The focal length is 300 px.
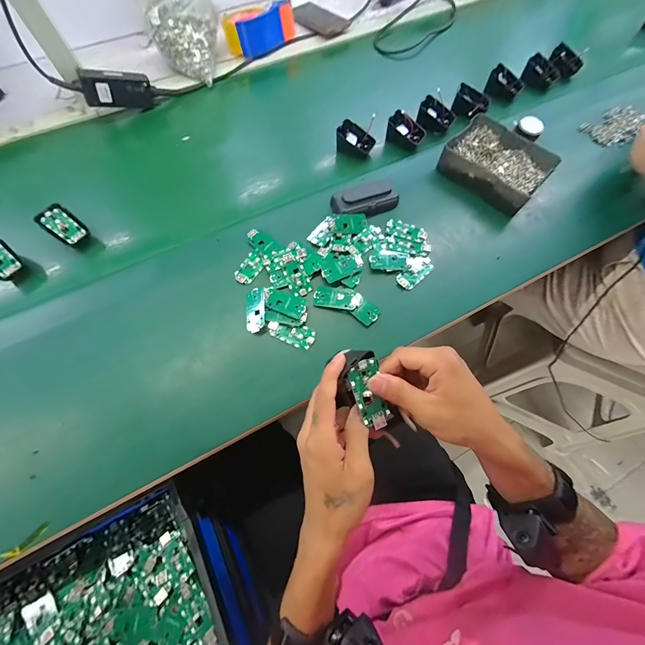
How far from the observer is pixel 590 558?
288mm

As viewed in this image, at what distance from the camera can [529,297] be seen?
67.7 cm

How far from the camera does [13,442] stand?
0.351 meters

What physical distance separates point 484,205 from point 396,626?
1.933 feet

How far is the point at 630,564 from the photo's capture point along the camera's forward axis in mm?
264

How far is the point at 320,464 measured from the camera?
0.823 feet

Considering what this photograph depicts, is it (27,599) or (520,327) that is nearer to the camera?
(27,599)

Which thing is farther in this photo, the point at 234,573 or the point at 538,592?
the point at 234,573

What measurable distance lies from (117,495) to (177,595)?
0.148m

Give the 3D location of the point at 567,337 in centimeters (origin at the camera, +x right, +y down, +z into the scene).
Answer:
(53.2, 3.3, 65.6)

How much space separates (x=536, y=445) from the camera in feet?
3.376

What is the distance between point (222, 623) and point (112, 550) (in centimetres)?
18.1

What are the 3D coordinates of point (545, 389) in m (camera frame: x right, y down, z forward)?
(0.695, 0.210, 0.943)

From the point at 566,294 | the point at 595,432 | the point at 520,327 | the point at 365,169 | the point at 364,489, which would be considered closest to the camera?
the point at 364,489

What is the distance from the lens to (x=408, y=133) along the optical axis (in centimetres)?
55.9

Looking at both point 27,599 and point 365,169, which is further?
point 365,169

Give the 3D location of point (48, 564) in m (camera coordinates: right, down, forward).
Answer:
(-0.355, 0.312, 0.391)

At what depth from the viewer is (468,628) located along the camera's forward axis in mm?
295

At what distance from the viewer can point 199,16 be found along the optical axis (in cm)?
61.5

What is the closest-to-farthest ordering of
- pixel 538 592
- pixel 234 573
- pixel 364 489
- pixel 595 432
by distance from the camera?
1. pixel 364 489
2. pixel 538 592
3. pixel 234 573
4. pixel 595 432

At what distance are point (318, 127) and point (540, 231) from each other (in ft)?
2.225

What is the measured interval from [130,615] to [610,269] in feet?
3.054

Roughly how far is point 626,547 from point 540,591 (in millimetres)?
88
